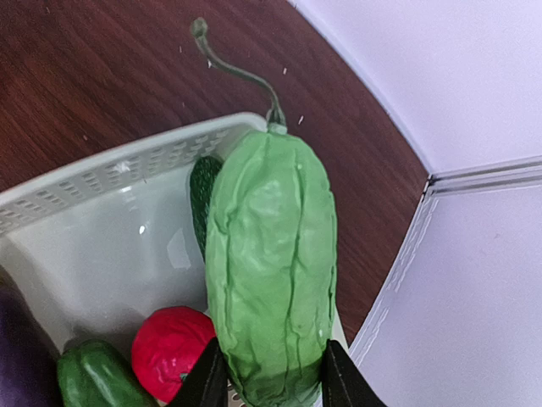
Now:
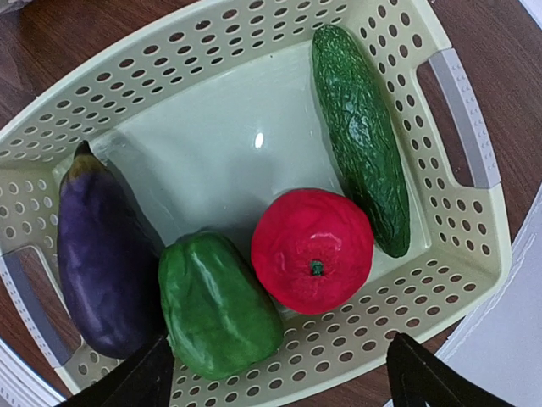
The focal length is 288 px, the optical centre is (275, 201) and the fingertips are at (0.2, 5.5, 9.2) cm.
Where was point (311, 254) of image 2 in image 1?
[180, 368]
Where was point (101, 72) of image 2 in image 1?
out of view
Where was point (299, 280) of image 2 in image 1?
[173, 387]
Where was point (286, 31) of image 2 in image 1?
[160, 164]
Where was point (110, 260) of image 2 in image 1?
[16, 370]
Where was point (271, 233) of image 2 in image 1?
[147, 351]
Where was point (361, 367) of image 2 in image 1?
out of view
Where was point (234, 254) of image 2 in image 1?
[119, 365]
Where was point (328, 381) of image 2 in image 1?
out of view
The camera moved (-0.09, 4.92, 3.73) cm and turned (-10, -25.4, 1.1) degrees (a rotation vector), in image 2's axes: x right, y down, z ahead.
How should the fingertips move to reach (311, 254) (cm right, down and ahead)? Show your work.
In image 1: (180, 368)
Lens distortion: too large to triangulate
Depth ~ 14.0 cm
Right of the camera = (x - centre x) * depth / focal length = (311 - 275) * 14.0 / 288 = 1.8 cm
Down from the camera = (y - centre y) * depth / focal length = (254 - 201) * 14.0 / 288 = 2.6 cm
From the fingertips = (right, down, depth) - fingertips = (1.8, 2.6, 14.0) - (0.2, 5.5, 9.2) = (1.6, -2.9, 4.8) cm
Is that point where the fingertips would close? no
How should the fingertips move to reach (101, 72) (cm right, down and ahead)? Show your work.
In image 1: out of view, so can't triangulate
Depth ~ 11.7 cm
Right of the camera ~ -8.8 cm
Down from the camera ~ -6.5 cm
From the fingertips = (right, down, depth) - fingertips = (-8.8, -6.5, 11.7) - (0.2, 5.5, 9.2) = (-9.0, -12.0, 2.5) cm
Is that point where the fingertips would close? no
